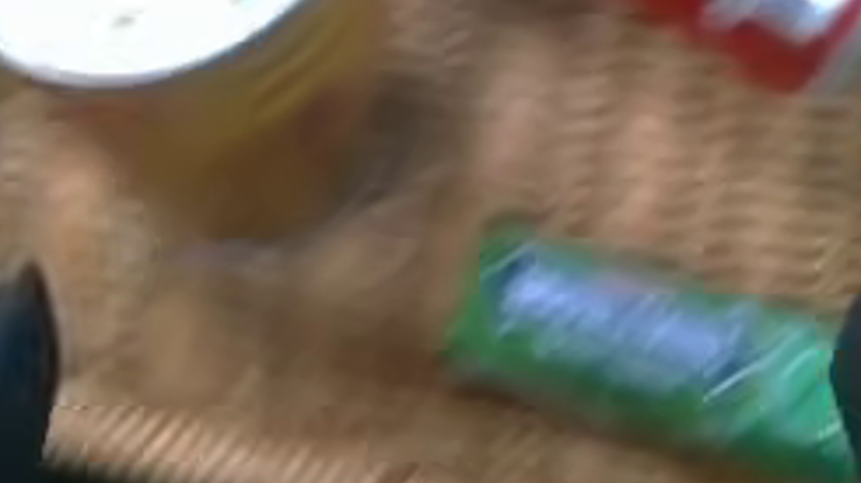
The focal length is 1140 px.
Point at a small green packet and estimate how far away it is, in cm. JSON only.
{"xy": [652, 348], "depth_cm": 21.4}
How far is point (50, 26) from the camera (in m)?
0.147
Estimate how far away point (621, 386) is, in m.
0.217
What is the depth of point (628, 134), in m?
0.243
